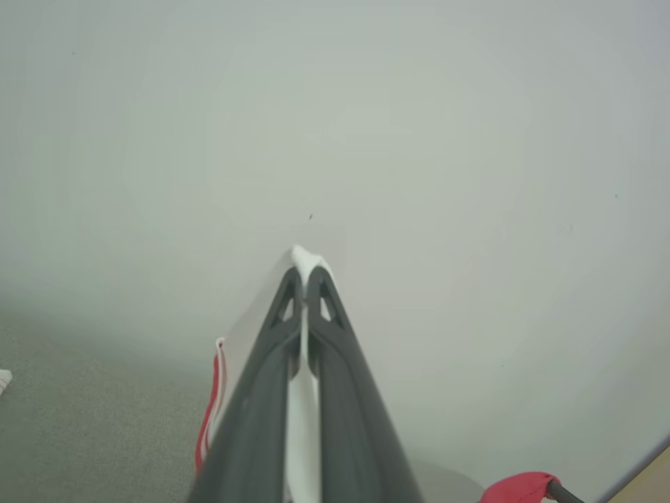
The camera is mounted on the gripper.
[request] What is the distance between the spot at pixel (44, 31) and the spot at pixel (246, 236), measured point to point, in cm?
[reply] 33.6 centimeters
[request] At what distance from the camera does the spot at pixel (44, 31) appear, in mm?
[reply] 325 millimeters
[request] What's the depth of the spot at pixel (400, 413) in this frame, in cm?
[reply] 72.6 centimeters
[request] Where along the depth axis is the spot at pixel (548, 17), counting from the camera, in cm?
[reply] 46.0 centimeters
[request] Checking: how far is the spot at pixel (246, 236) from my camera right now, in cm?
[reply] 48.2 centimeters
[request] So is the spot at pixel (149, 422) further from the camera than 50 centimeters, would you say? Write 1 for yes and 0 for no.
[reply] 0
